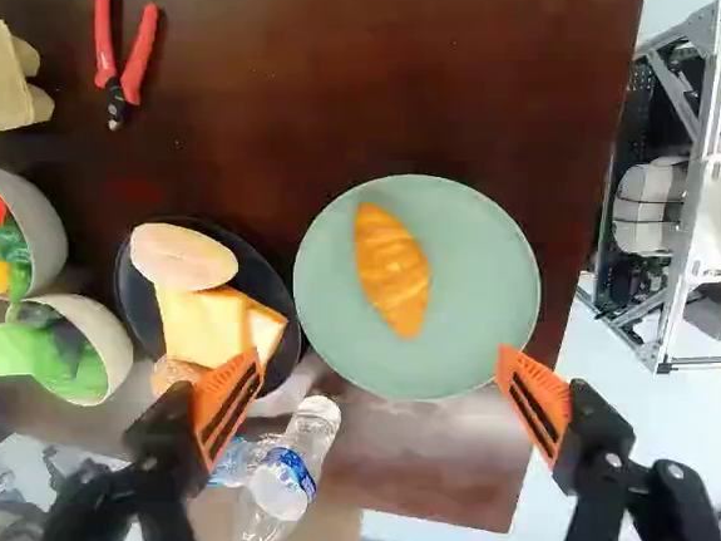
Operator: For the dark plate located at (x=287, y=353) and the dark table located at (x=404, y=57), which is farther from the camera? Answer in a sentence.
Robot: Seen from the camera, of the dark plate located at (x=287, y=353) and the dark table located at (x=404, y=57) the further one is the dark plate.
Operator: Figure out whether the point at (x=502, y=188) or the point at (x=203, y=403) is nearer the camera. Answer in a sentence.
Robot: When the point at (x=203, y=403) and the point at (x=502, y=188) are compared by distance to the camera, the closer is the point at (x=203, y=403).
Operator: How far from the camera would you say the point at (x=647, y=481) is, in m? Round it. Answer in a sentence.
Robot: Relative to the camera, the point at (x=647, y=481) sits at a depth of 0.09 m.
Operator: Please tell me the depth of the point at (x=494, y=490) as seen from the camera. [m] Round it. Answer in a sentence.
Robot: Along the camera's viewing axis, the point at (x=494, y=490) is 0.39 m out.
Operator: Q: distance between the dark table located at (x=404, y=57) and the dark plate located at (x=287, y=353), in m? Round it. Answer in a sentence.
Robot: The real-world distance between the dark table located at (x=404, y=57) and the dark plate located at (x=287, y=353) is approximately 0.33 m.
